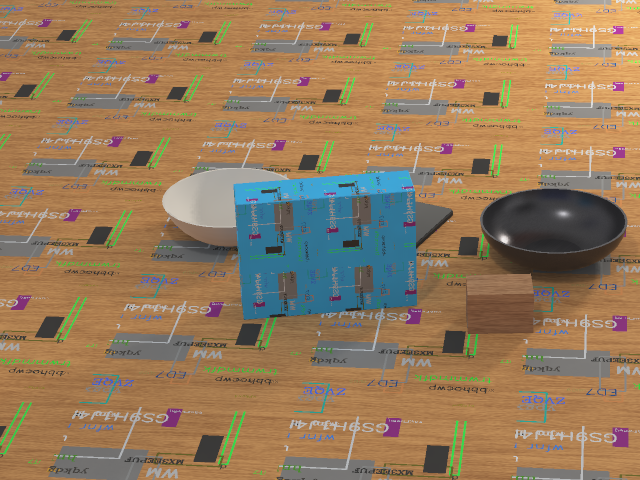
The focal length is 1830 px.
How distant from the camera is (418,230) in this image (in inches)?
97.71

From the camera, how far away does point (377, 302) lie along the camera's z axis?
230.5cm

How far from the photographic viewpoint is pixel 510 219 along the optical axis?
2.46 m

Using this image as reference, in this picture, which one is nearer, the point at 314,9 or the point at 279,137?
the point at 279,137

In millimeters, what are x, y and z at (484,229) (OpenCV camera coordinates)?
(214, -14, 2379)

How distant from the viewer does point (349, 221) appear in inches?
88.58

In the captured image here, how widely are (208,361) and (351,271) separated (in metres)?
0.22

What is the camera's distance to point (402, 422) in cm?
207.4

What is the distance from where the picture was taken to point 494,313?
7.318ft

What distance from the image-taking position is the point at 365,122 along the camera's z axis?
2.84m

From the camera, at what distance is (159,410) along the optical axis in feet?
6.95

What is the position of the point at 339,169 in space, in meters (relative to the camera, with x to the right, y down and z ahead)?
(0.029, -0.103, 2.686)

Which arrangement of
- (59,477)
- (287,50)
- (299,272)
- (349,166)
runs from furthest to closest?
(287,50), (349,166), (299,272), (59,477)

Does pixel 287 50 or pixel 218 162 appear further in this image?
pixel 287 50

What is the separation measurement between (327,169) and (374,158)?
77 millimetres

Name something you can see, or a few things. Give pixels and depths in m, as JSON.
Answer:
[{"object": "bowl", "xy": [553, 228], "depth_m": 2.469}]

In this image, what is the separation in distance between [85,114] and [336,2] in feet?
2.05

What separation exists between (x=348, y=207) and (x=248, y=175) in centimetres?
36.1
